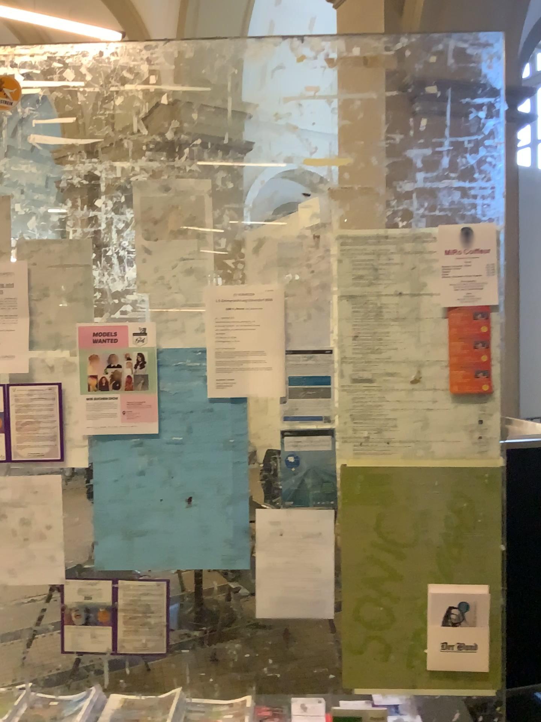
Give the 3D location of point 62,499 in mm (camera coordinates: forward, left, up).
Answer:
(1636, 569, -400)

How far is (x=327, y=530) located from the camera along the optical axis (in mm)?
1609

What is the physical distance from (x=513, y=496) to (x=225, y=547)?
135cm

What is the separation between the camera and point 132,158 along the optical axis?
5.24 ft

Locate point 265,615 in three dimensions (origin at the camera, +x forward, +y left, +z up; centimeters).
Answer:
(162, 1, -71)

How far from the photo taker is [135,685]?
2258mm

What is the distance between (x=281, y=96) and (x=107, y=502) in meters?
1.19

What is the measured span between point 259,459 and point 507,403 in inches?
27.5

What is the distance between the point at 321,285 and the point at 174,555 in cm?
84

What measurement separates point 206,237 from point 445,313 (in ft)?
2.19

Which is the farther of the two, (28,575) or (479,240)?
(28,575)

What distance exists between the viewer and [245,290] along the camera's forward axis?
1.58 metres

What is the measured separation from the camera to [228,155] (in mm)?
1591

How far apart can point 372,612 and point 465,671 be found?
278mm

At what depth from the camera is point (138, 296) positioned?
1.61 metres

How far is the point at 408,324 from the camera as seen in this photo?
1.59 metres

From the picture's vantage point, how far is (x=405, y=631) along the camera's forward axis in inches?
63.3

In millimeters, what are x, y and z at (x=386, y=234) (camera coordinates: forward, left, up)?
(1602, -313, 319)

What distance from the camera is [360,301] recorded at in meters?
1.59
